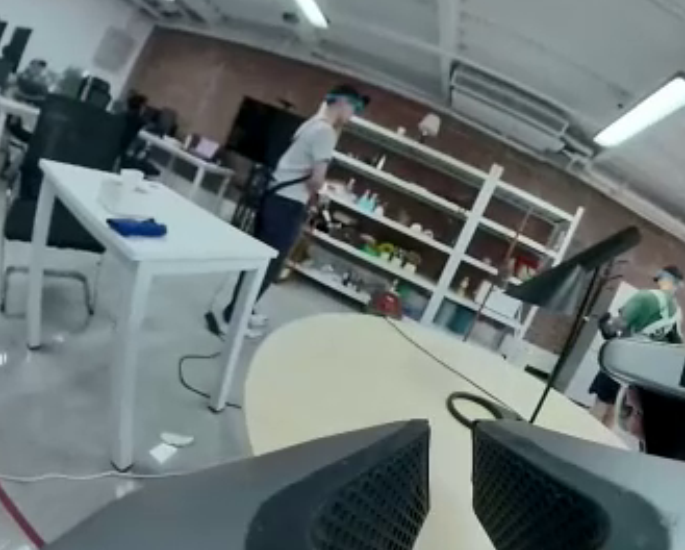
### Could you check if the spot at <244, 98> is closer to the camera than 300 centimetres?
Nope

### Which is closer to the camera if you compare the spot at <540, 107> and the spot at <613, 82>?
The spot at <613, 82>

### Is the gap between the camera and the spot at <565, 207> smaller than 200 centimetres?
Nope

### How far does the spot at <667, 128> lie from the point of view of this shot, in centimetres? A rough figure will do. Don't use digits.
One hundred fifty-six centimetres

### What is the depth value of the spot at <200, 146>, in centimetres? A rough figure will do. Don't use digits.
Four hundred twenty centimetres

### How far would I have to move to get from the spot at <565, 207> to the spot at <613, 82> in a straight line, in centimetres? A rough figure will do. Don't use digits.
One hundred sixty-nine centimetres

